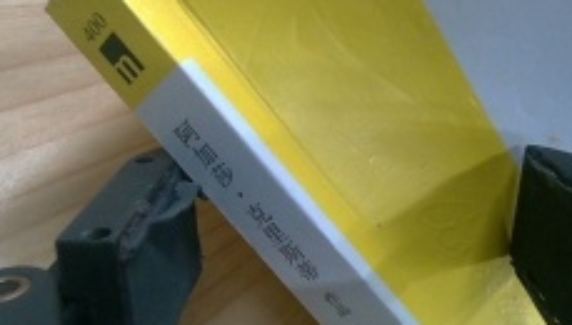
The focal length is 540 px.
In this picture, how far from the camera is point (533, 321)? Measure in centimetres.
10.2 cm
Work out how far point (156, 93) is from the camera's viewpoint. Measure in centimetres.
8.5 cm
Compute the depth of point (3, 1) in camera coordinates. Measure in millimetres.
144 mm
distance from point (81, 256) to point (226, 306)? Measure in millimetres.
61 mm
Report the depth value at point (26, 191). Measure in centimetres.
11.6 cm
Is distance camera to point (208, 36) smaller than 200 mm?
yes
